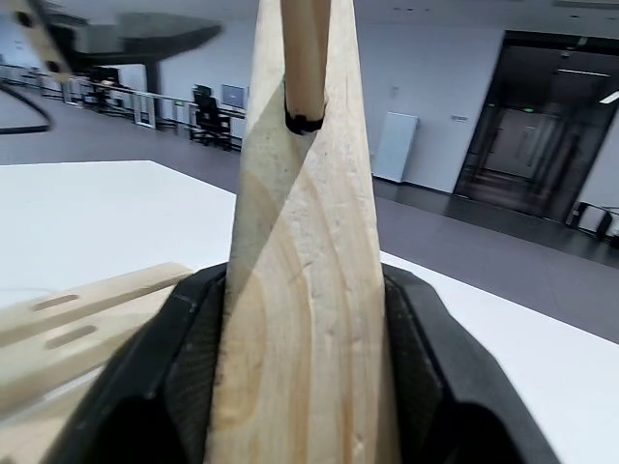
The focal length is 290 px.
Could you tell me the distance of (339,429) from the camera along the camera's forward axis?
0.065 m

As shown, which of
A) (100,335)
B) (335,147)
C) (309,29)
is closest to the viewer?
(309,29)

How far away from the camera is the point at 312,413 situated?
66mm

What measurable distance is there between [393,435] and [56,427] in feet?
0.602

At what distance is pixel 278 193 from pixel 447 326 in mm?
53

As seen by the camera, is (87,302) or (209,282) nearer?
(209,282)

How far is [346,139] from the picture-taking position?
0.286 feet

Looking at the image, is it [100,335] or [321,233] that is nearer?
[321,233]

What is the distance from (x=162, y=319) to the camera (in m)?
0.065

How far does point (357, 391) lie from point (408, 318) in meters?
0.021

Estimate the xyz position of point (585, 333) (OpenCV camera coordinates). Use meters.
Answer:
(0.339, 0.104, 0.356)

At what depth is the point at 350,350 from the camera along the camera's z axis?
70 millimetres

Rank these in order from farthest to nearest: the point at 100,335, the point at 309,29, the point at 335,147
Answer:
the point at 100,335 → the point at 335,147 → the point at 309,29

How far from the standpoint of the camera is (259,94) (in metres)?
0.093

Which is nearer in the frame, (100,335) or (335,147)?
(335,147)

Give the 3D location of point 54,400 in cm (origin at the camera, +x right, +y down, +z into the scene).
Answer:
(-14.7, 8.8, 16.8)

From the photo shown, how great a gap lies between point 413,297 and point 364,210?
2.7cm

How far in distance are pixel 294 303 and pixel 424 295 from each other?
3.2 cm

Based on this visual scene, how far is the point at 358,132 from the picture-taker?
0.293ft

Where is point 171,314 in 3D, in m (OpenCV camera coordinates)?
(-0.031, 0.015, 0.066)

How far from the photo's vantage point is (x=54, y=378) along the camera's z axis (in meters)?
0.177

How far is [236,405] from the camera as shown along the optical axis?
0.067 m

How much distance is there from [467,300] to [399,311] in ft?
1.204
